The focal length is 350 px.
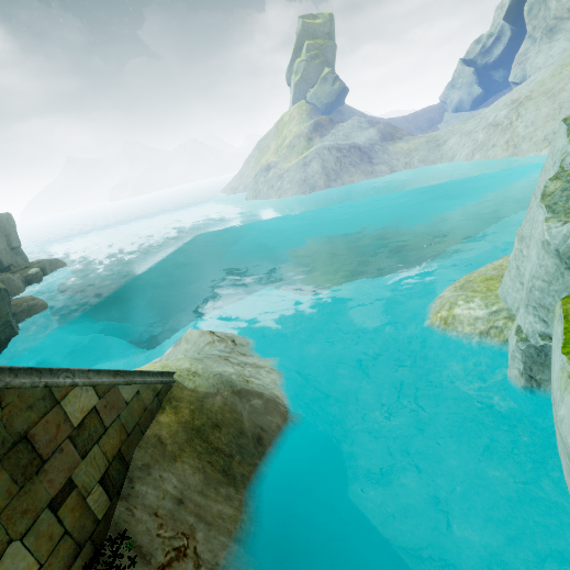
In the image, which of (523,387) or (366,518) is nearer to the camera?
(366,518)

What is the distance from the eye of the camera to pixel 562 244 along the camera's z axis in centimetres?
506

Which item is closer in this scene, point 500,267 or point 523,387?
point 523,387

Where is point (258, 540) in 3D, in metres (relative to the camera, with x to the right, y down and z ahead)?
(-0.37, 3.67, 4.85)

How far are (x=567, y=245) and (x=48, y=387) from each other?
7007 mm

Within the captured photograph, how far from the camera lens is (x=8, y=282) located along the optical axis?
23.9m

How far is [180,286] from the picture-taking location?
43898 millimetres

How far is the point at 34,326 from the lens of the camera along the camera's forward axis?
18.3 meters

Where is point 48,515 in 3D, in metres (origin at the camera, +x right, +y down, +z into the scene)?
(-2.42, 2.37, 3.57)

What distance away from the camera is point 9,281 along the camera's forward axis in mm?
23985

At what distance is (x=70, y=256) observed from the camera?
7591 cm

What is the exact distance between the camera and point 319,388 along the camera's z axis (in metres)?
8.06

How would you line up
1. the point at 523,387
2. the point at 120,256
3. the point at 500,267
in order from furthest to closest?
the point at 120,256 > the point at 500,267 > the point at 523,387

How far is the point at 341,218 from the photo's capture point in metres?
35.6

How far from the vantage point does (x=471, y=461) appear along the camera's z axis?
5602mm

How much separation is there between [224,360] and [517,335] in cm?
589

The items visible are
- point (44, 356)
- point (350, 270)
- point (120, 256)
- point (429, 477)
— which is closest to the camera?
point (429, 477)

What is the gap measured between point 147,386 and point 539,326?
658 centimetres

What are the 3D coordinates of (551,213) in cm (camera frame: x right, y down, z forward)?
(414, -110, 538)

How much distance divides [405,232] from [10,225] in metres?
34.1

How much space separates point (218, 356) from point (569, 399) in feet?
21.8

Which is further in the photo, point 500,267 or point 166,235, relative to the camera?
point 166,235

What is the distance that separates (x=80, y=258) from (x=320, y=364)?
257ft
